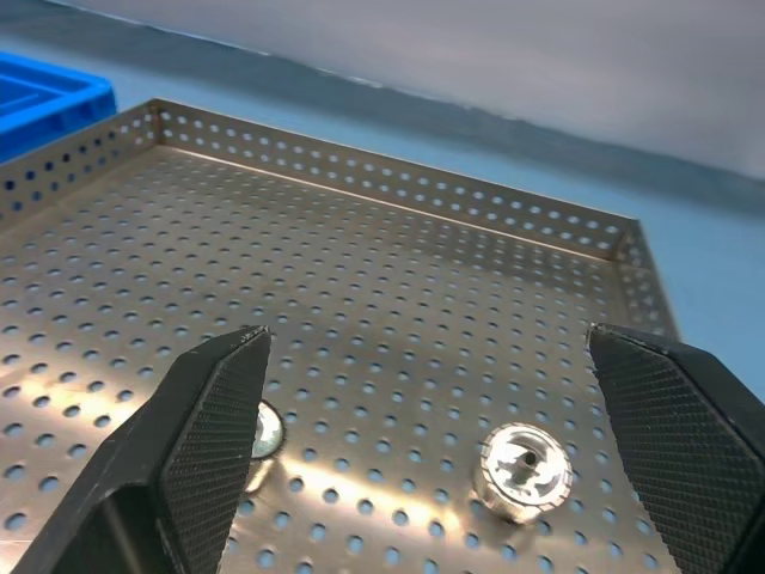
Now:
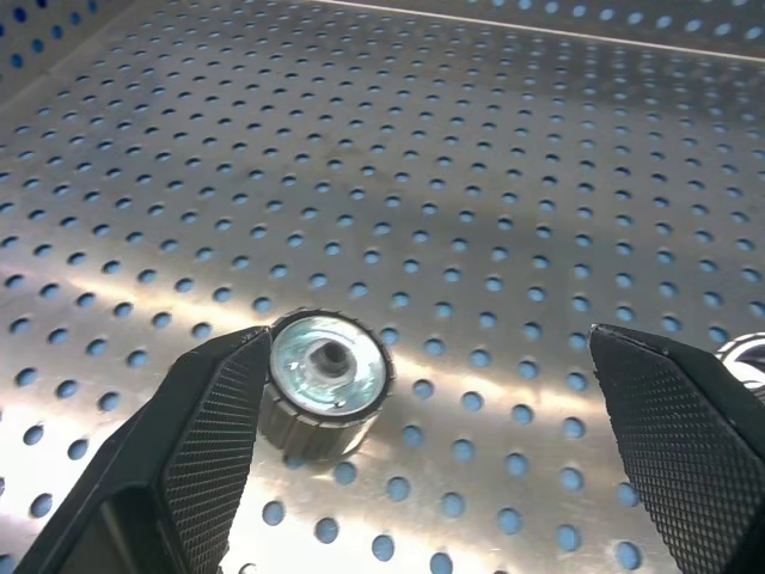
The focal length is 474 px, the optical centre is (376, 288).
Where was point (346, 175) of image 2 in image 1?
[276, 304]
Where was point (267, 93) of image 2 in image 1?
[226, 239]
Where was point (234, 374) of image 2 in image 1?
on the gripper
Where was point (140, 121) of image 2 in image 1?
[126, 249]
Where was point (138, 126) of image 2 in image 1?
[123, 252]
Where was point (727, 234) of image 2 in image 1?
[533, 367]
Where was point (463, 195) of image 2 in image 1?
[357, 326]
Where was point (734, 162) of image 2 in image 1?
[546, 319]
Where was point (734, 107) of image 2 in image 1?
[551, 282]
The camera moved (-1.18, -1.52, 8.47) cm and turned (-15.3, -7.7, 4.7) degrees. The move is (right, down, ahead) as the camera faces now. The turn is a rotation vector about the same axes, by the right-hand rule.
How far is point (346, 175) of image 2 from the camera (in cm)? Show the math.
Match in image 1: (276, 304)
Lens distortion: small
Without the rotation = (276, 304) rotated by (15.3, 7.7, -4.7) degrees = (336, 182)
Disparity in x = 336 − 346 = -10 px
Pixels from centre = 336 − 376 = -40 px
Depth = (focal length × move right − pixels from centre × move ahead) ÷ disparity = (474 × (-1.18) − (-40) × 8.47) ÷ (-10) = (-559.32 − (-338.8)) ÷ (-10) = -220.52 ÷ (-10) = 22.1 cm
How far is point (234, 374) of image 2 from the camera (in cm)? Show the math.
Match in image 1: it moves with the camera, so can't triangulate
Depth by eye ≈ 8.3 cm
